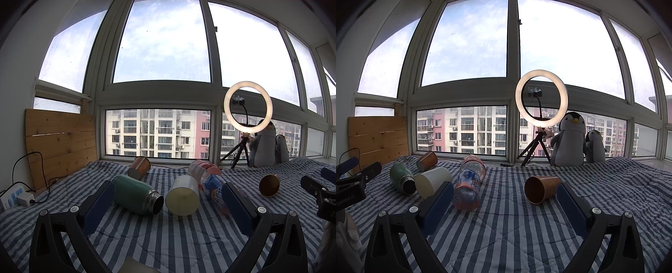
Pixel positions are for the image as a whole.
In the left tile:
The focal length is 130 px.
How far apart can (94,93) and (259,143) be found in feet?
3.412

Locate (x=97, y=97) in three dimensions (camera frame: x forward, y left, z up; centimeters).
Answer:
(67.7, 44.2, 28.3)

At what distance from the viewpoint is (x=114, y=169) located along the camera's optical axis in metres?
0.531

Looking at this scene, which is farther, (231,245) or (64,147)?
(64,147)

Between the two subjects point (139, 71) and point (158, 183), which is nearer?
point (158, 183)

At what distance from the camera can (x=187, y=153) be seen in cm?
77.4

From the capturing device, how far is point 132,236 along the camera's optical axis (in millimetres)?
188

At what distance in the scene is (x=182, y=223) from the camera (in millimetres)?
237

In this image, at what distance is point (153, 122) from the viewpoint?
755 millimetres

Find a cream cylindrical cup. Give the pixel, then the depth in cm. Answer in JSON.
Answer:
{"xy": [182, 195], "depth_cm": 26.2}

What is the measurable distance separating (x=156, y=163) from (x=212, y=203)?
18.25 inches

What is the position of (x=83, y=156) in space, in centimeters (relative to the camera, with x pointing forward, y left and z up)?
(57.1, 44.6, -6.9)

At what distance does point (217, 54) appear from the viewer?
629mm

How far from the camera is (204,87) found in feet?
2.145

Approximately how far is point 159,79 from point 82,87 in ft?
1.575

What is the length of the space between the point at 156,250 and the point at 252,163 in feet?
2.303

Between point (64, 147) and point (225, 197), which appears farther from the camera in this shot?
point (64, 147)

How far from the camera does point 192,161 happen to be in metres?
0.744
